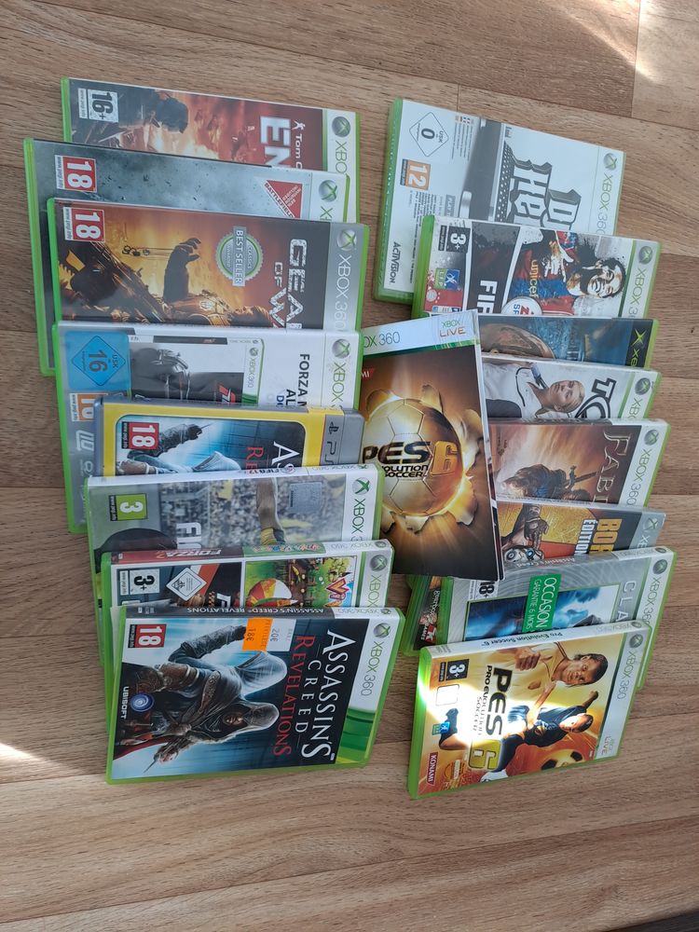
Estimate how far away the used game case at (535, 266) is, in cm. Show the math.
Endpoints: (415, 266), (653, 285)
True size ≈ 18.1 cm
Apparent size = √((653 - 415)² + (285 - 266)²) = 239 px
Focal length ≈ 670 px
Depth = focal length × true size / apparent size = 670 × 18.1 / 239 = 50.7 cm
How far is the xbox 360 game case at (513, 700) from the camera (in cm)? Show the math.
Endpoints: (413, 721), (635, 689)
True size ≈ 18.1 cm
Apparent size = √((635 - 413)² + (721 - 689)²) = 224 px
Depth = focal length × true size / apparent size = 670 × 18.1 / 224 = 54.1 cm
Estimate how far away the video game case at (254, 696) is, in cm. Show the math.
Endpoints: (112, 694), (384, 697)
True size ≈ 19.1 cm
Apparent size = √((384 - 112)² + (697 - 694)²) = 272 px
Depth = focal length × true size / apparent size = 670 × 19.1 / 272 = 47.0 cm
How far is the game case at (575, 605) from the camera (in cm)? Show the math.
Endpoints: (443, 580), (657, 628)
True size ≈ 17.5 cm
Apparent size = √((657 - 443)² + (628 - 580)²) = 219 px
Depth = focal length × true size / apparent size = 670 × 17.5 / 219 = 53.5 cm
